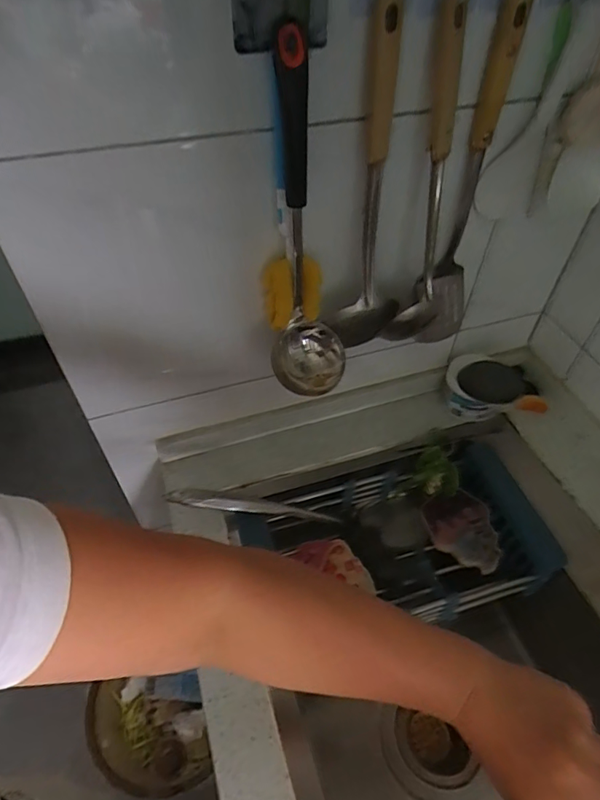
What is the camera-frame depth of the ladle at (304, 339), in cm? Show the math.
Edge pixels: (302, 28), (300, 394)
Actual size across the view ~ 35.2 cm
Apparent size = sqrt((302 - 300)**2 + (394 - 28)**2) = 366 px
Focal length ~ 480 px
Depth = focal length * actual size / apparent size = 480 * 35.2 / 366 = 46.2 cm
